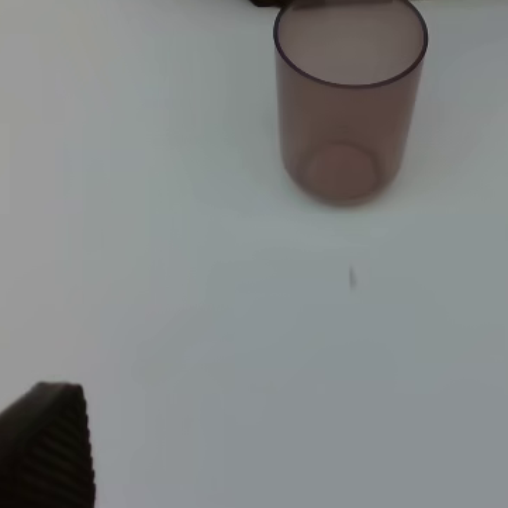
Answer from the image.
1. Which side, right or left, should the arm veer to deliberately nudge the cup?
right
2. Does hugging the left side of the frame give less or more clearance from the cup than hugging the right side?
more
